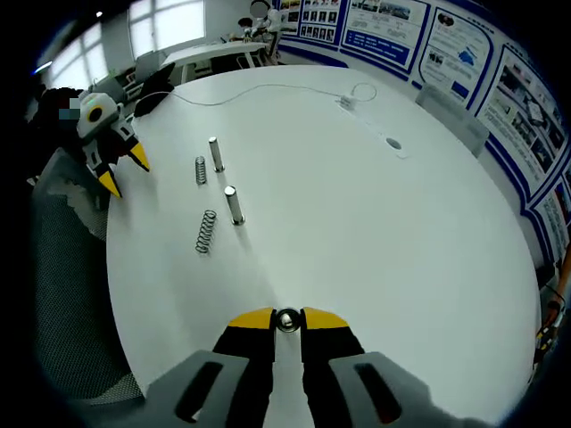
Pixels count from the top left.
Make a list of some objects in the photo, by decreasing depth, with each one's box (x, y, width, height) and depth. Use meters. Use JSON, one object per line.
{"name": "metal spring", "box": [195, 156, 12, 29], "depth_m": 0.253}
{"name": "white table", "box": [107, 66, 431, 361], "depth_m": 0.248}
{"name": "metal spring", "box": [195, 210, 22, 43], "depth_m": 0.206}

